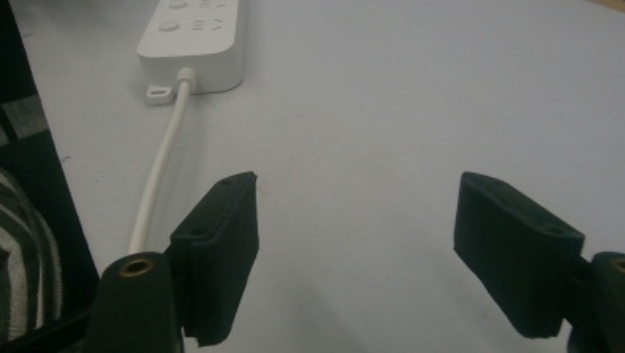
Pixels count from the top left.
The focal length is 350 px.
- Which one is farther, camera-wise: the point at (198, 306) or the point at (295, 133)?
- the point at (295, 133)
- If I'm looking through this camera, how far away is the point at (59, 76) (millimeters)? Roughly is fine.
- 268mm
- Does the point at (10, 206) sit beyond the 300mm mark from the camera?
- no
